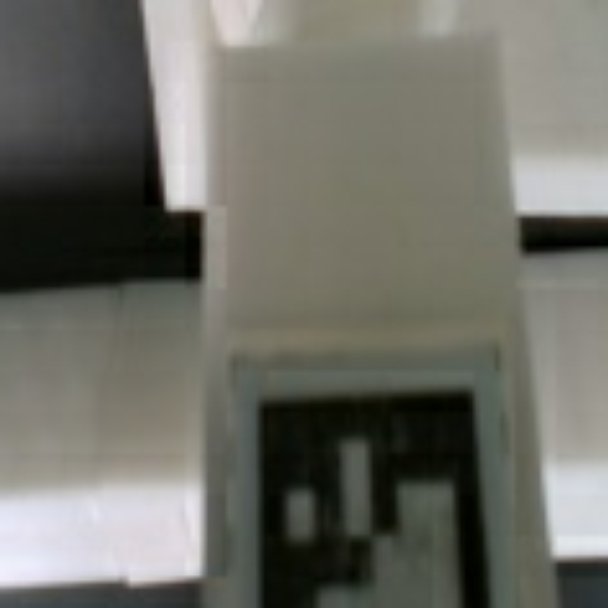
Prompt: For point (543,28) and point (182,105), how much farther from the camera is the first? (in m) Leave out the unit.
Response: 0.024

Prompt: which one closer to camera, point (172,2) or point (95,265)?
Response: point (172,2)

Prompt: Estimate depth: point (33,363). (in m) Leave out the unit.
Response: 0.171

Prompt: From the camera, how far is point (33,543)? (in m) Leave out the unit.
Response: 0.166

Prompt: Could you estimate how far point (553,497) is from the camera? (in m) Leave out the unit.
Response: 0.156

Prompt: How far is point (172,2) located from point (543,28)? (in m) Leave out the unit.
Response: 0.063

